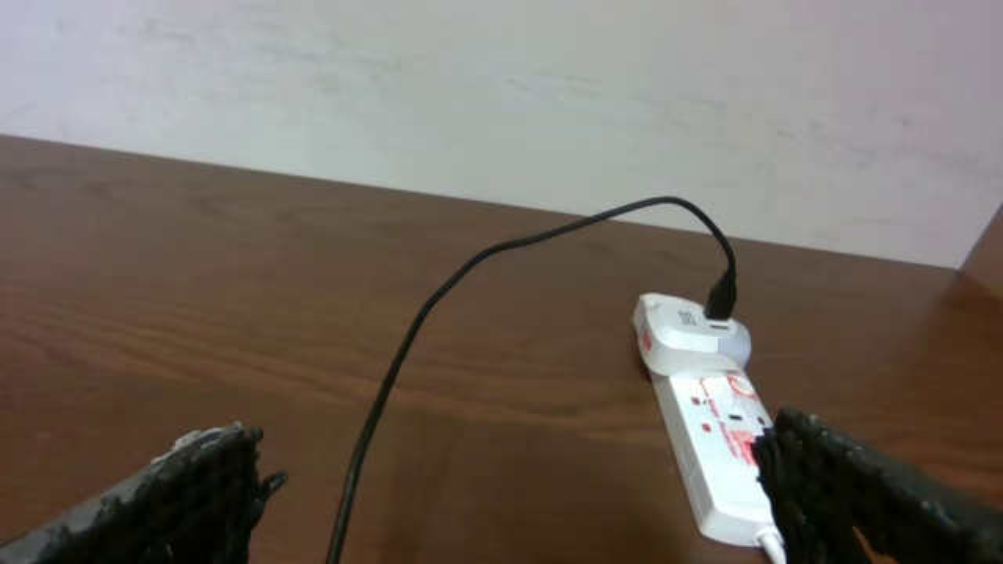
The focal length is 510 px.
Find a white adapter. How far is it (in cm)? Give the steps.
Pixel: (695, 347)
Edges: (671, 437), (767, 413)
Span in pixels = √((767 - 671)² + (437 - 413)²) = 99 px
Physical span ≈ 6.6 cm
Depth = focal length × physical span / span in pixels = 510 × 6.6 / 99 = 34.0 cm
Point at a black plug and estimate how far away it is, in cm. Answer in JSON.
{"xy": [723, 298], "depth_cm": 34.0}
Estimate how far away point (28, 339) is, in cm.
33.5
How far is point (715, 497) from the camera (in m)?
0.267
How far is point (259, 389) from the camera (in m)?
0.322
